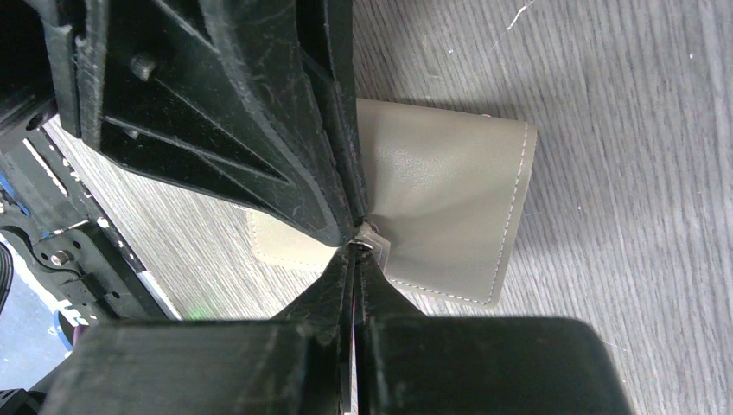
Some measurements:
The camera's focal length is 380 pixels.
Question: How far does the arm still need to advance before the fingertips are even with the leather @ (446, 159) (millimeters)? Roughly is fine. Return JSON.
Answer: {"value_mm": 9}

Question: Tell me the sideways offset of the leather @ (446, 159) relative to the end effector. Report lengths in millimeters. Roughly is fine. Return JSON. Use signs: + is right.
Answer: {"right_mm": 30}

